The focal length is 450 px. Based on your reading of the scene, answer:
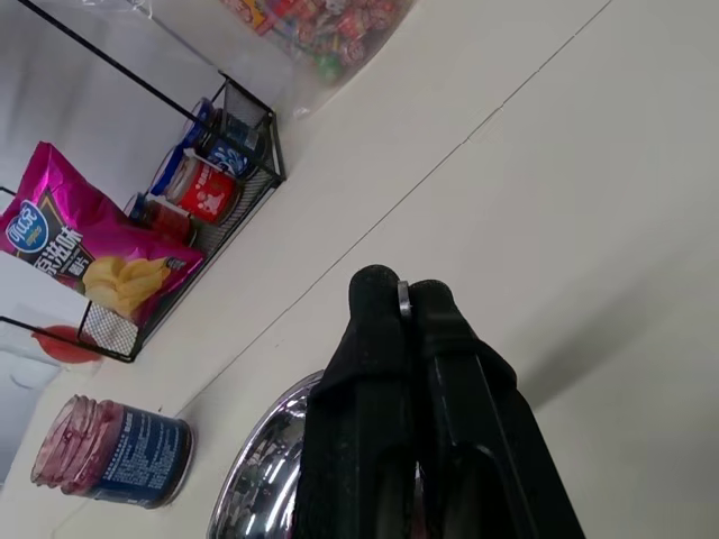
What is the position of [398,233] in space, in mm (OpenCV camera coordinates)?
(25, -21, 247)

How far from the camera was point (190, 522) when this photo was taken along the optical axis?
264 mm

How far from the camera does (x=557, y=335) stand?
14.6 centimetres

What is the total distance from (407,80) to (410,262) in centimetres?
17.6

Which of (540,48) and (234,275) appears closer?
(540,48)

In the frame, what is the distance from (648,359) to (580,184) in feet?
0.247

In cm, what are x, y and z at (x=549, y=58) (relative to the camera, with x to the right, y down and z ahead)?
(9.9, -10.8, 22.1)

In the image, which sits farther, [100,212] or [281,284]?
[100,212]

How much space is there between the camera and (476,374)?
0.066 metres

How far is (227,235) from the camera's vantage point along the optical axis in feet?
1.500

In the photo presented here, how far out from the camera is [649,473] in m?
0.111

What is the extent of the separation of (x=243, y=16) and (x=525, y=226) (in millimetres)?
343

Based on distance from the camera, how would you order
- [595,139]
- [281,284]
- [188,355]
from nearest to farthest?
[595,139], [281,284], [188,355]

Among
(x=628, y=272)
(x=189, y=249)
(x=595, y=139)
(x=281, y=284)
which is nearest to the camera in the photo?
(x=628, y=272)

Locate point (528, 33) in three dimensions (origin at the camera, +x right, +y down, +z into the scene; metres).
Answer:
(0.098, -0.134, 0.245)

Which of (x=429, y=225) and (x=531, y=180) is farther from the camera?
(x=429, y=225)

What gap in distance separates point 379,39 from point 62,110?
444mm

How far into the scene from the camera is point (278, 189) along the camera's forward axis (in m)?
0.427

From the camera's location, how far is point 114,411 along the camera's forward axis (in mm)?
284

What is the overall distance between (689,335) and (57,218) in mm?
501

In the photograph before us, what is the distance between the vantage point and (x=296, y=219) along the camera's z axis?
364 millimetres

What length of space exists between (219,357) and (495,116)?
0.262m

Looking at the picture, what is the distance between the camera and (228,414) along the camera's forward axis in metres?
0.292
